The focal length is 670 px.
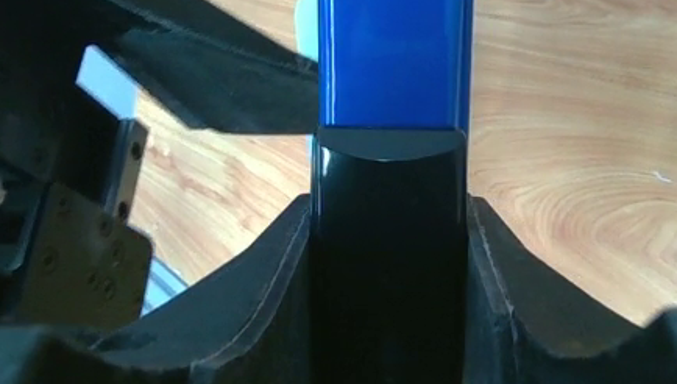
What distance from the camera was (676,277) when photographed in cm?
24.3

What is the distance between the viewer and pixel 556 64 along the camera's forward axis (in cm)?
26.9

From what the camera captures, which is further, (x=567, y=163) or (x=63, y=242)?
(x=567, y=163)

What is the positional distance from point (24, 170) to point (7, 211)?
12mm

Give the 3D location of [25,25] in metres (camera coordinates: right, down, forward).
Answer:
(-0.074, -0.040, 0.161)

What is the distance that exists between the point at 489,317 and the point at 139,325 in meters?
0.045

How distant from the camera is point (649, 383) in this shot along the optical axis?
4.1cm

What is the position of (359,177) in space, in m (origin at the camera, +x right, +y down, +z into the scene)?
(0.004, -0.003, 0.112)

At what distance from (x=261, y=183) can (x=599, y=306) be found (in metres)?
0.367

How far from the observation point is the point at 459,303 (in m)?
0.122

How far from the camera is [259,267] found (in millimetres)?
104

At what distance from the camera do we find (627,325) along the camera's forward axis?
0.255 ft

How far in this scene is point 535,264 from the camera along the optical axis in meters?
0.101

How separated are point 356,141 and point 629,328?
0.179 ft

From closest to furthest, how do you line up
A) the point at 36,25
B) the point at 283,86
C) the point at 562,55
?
the point at 36,25 → the point at 283,86 → the point at 562,55

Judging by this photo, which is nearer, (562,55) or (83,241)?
(83,241)

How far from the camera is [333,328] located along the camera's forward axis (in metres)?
0.123

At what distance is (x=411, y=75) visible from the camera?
0.372ft

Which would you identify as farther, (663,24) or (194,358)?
(663,24)

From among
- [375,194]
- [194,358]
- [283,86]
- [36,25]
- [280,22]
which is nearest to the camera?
[194,358]

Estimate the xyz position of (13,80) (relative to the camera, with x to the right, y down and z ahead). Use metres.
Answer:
(-0.075, -0.026, 0.158)

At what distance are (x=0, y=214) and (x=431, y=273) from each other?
10.7 cm

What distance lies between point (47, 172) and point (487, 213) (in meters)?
0.108
